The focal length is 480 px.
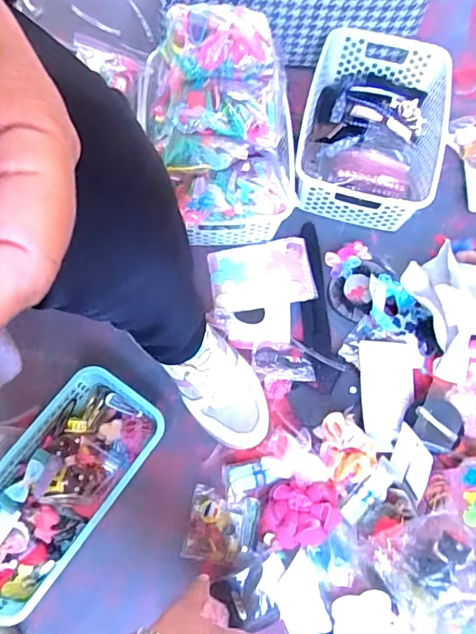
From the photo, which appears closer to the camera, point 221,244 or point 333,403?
point 333,403

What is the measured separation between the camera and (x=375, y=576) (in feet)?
1.694

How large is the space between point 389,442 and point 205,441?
0.229 metres

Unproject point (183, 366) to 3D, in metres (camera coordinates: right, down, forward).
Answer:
(-0.063, 0.057, 0.554)

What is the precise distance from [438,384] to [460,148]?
1.305 ft

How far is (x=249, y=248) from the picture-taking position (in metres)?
0.690

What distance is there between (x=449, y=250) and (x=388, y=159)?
15.9cm

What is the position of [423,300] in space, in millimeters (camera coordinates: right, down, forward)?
(234, -20, 605)

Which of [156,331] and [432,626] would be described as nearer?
[156,331]

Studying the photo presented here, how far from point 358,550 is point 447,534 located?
99 millimetres

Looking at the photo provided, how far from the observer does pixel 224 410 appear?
0.572 m

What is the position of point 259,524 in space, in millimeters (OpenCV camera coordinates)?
(25, 244, 564)

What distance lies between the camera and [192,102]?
0.579 m

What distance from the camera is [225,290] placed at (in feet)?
2.194

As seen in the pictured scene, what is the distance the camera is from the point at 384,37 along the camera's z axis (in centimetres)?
72.9

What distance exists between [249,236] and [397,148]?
26.9cm

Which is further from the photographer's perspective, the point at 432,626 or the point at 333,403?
the point at 333,403

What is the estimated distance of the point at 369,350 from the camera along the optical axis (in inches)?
24.36

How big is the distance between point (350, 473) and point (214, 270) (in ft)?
1.062

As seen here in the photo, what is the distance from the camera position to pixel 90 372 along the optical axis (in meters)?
0.577

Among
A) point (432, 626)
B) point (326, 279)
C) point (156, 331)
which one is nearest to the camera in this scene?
point (156, 331)

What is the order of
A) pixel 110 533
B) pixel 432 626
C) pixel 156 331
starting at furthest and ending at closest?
pixel 110 533 → pixel 432 626 → pixel 156 331

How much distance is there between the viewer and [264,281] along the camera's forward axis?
26.38 inches
